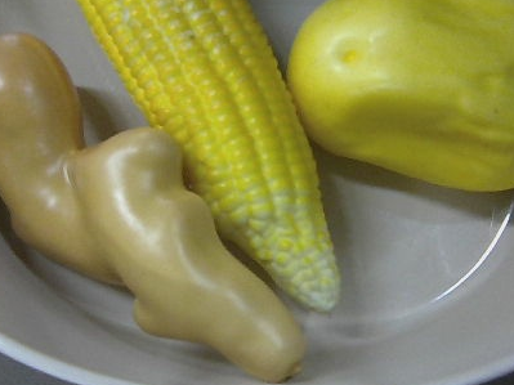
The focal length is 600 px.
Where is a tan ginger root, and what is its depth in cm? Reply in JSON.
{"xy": [107, 209], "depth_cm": 15.7}
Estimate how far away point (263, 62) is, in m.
0.18
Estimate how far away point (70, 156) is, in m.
0.17
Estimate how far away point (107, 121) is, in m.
0.22
